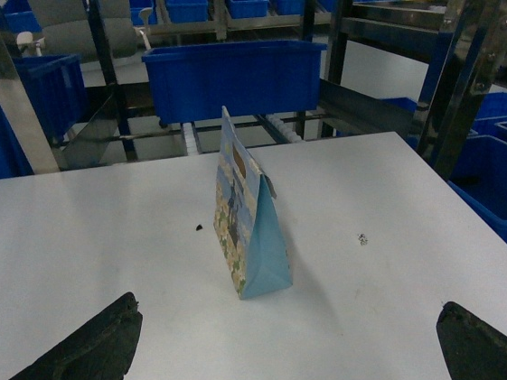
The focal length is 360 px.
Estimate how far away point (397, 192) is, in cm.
50.6
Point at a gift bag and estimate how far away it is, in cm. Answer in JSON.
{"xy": [246, 225], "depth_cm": 33.4}
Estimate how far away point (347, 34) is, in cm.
112.9
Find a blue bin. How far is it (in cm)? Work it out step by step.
Location: (204, 76)
Endpoints: (150, 86), (319, 73)
Apparent span = √((319 - 150)² + (86 - 73)²) = 169 px
Physical span ≈ 44.2 cm
Distance = focal length · physical span / apparent span = 360 · 44.2 / 169 = 94.2 cm
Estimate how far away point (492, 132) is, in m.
1.242
